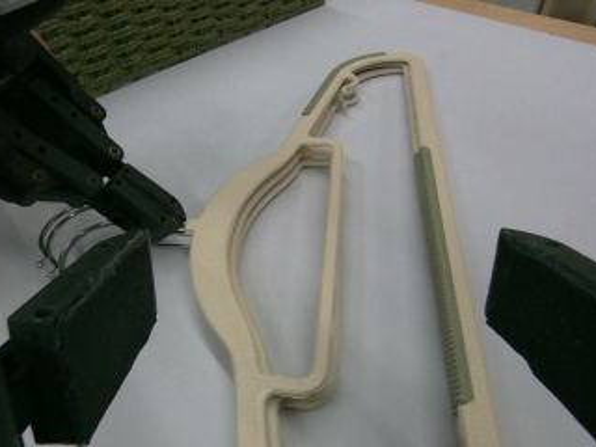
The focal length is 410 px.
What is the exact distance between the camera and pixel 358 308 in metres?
0.187

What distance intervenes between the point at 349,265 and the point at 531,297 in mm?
121

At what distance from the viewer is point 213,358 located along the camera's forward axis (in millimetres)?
173

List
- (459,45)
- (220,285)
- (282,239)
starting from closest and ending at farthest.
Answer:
(220,285) < (282,239) < (459,45)

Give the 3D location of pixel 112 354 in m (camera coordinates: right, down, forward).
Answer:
(-0.035, 0.025, 0.075)

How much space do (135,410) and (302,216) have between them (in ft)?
0.411

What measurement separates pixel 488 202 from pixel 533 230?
2.7 centimetres

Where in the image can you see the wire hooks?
(66,241)

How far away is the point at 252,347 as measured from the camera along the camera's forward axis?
17.0 cm

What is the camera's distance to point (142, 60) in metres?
0.347

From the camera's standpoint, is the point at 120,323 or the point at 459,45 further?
the point at 459,45

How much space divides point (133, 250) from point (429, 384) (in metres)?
0.130

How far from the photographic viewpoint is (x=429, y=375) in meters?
0.165

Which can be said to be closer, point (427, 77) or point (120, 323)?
point (120, 323)

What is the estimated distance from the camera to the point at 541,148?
0.260 metres

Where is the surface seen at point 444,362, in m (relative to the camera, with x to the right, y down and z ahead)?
(0.060, 0.057, 0.168)

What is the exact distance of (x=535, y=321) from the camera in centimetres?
8.5

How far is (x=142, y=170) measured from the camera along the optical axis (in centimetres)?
26.6
